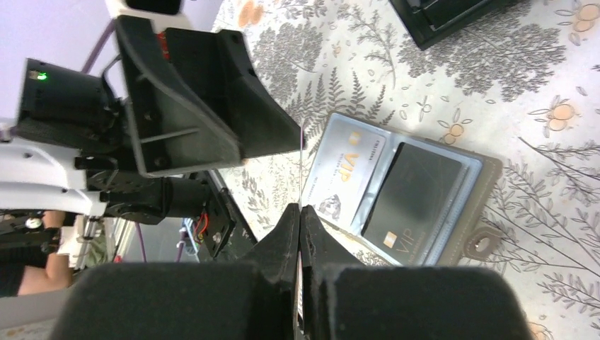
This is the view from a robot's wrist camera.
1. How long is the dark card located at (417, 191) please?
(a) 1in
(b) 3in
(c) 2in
b
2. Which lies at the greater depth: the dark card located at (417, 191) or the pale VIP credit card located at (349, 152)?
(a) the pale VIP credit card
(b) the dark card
a
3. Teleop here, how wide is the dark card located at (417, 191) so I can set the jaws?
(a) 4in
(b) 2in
b
